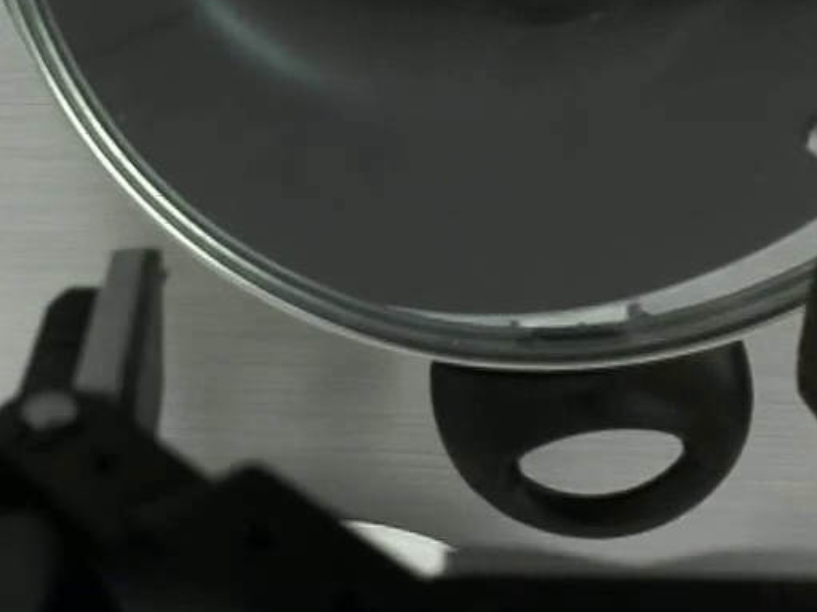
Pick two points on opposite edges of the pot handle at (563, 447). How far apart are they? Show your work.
Real size ≈ 8.5 cm
Endpoints: (449, 455), (747, 435)
Size in pixels = sqrt((747 - 449)^2 + (455 - 435)^2) = 299 px
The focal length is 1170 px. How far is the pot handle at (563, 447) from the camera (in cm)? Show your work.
Distance = focal length * real size / size in pixels = 1170 * 8.5 / 299 = 33.3 cm
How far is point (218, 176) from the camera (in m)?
0.319
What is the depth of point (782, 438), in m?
0.457
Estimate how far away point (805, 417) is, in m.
0.452
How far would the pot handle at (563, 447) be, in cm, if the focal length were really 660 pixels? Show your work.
Distance = focal length * real size / size in pixels = 660 * 8.5 / 299 = 18.8 cm
